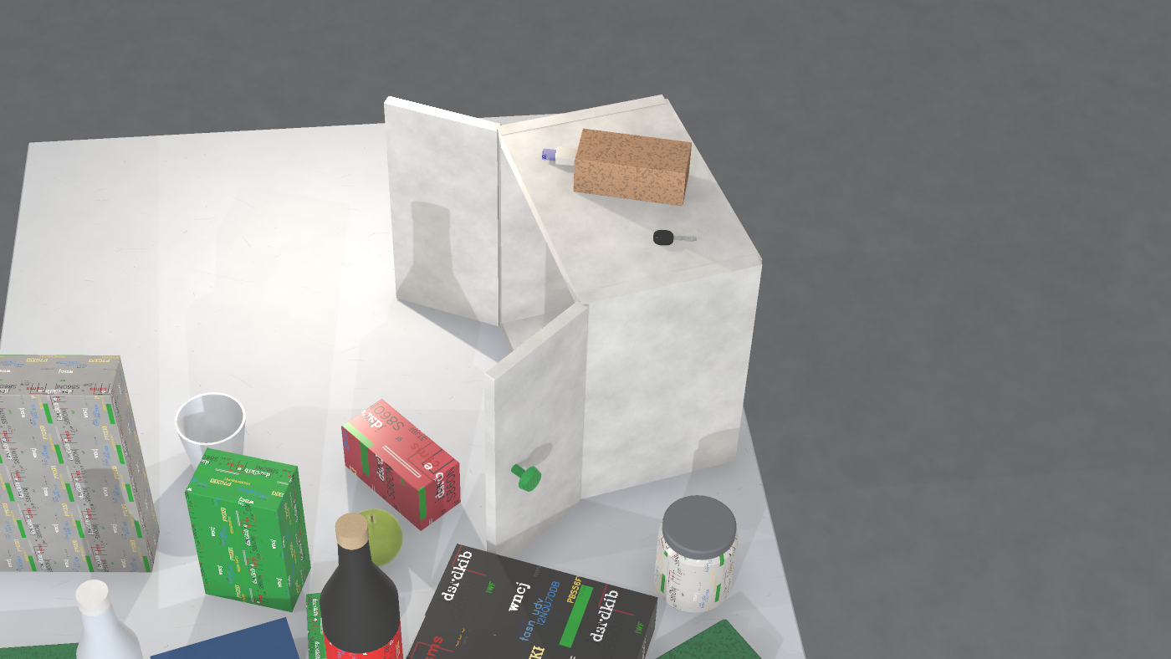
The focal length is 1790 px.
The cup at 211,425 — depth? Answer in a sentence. The cup at 211,425 is at a depth of 2.08 metres.
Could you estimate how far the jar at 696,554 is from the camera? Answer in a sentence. The range from the camera to the jar at 696,554 is 1.89 metres.
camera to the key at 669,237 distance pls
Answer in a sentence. The key at 669,237 has a depth from the camera of 1.91 metres.
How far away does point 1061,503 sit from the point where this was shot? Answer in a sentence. Point 1061,503 appears at a camera distance of 3.19 metres.
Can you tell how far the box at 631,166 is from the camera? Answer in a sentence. The box at 631,166 has a depth from the camera of 1.92 metres.
